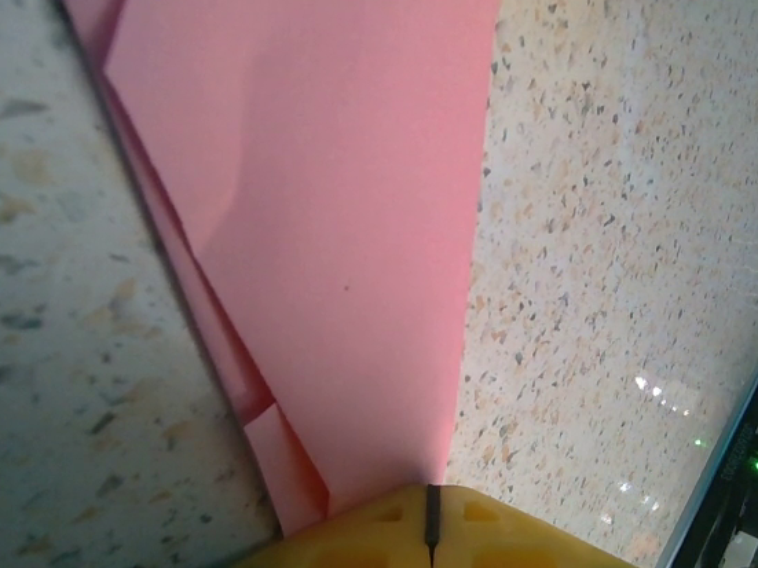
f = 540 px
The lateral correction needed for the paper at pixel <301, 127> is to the left.
